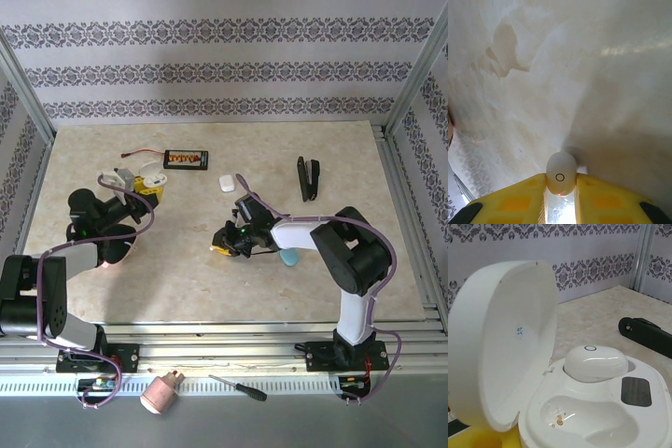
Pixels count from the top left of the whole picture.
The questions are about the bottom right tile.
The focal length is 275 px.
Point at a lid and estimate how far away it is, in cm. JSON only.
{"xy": [499, 339], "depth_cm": 6.7}
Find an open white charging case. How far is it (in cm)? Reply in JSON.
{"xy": [600, 435], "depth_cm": 6.3}
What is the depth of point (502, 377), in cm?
6.9
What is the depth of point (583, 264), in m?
0.72
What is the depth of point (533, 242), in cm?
56.6
